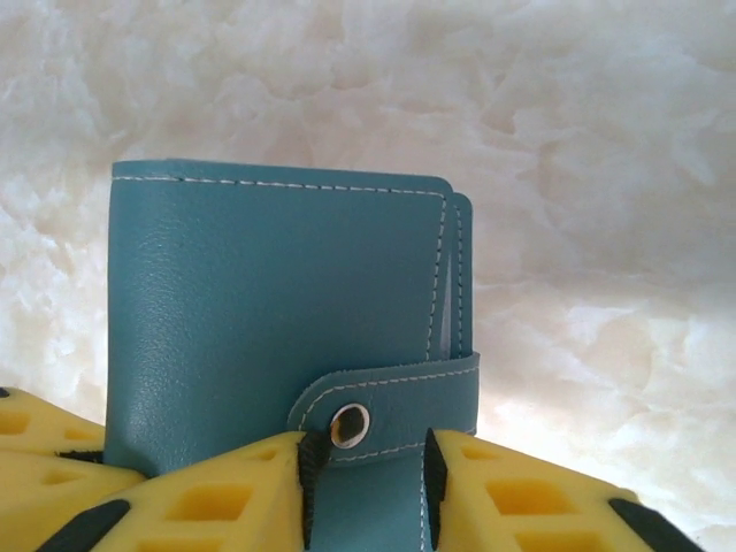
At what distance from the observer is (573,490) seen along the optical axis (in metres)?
0.065

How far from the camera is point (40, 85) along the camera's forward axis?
0.296 metres

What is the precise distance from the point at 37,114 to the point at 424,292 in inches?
12.77

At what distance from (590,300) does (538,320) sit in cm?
2.0

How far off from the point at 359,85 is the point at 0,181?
273 millimetres

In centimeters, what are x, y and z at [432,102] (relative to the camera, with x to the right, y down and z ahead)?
(2.7, -7.5, 19.1)

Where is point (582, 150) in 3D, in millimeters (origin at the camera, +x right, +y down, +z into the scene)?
(80, -49, 168)

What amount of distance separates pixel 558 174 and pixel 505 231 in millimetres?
29

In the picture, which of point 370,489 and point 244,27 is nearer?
point 370,489

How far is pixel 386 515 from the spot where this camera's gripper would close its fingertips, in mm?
21

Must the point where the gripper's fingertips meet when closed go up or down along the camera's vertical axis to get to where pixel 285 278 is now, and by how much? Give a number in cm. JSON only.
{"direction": "up", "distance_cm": 3.6}

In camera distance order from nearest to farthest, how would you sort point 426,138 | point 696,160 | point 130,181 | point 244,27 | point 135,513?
point 135,513 → point 130,181 → point 696,160 → point 426,138 → point 244,27

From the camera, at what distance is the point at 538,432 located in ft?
0.562

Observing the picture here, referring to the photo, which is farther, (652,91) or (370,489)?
(652,91)

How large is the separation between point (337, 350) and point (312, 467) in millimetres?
23

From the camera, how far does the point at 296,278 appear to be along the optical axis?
0.088 m

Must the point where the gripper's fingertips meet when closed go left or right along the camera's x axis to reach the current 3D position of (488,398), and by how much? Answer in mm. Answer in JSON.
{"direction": "right", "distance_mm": 47}

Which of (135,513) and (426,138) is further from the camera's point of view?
(426,138)

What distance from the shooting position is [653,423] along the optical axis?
0.514 feet

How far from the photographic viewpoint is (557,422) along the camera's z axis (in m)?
0.169

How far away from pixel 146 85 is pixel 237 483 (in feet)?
0.851

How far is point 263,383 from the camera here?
8.7 cm

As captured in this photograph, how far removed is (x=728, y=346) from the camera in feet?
0.489

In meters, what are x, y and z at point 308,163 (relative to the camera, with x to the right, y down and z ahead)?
(-0.028, -0.055, 0.214)

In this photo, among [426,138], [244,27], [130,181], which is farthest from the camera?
[244,27]

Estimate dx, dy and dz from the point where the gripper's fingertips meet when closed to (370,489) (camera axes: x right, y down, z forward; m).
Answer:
(0.000, 0.011, 0.006)

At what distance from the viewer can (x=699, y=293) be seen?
152 mm
